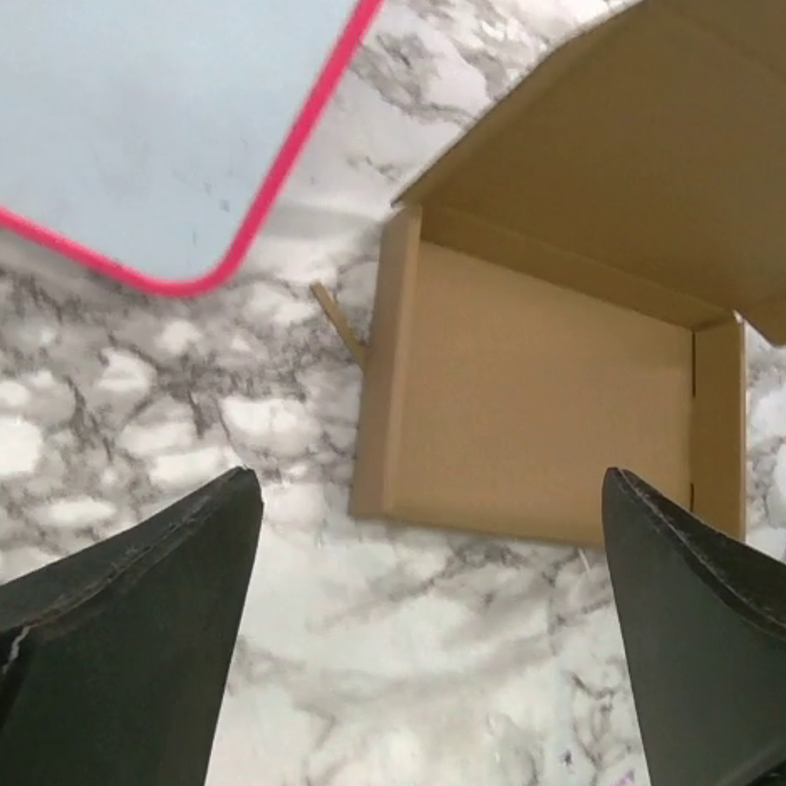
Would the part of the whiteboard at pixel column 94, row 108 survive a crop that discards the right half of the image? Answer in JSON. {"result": "yes"}
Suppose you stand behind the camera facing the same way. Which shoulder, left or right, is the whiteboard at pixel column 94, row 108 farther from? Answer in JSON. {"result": "right"}
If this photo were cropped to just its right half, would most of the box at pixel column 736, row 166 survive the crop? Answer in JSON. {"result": "yes"}
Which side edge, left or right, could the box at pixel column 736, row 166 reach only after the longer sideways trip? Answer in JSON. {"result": "left"}
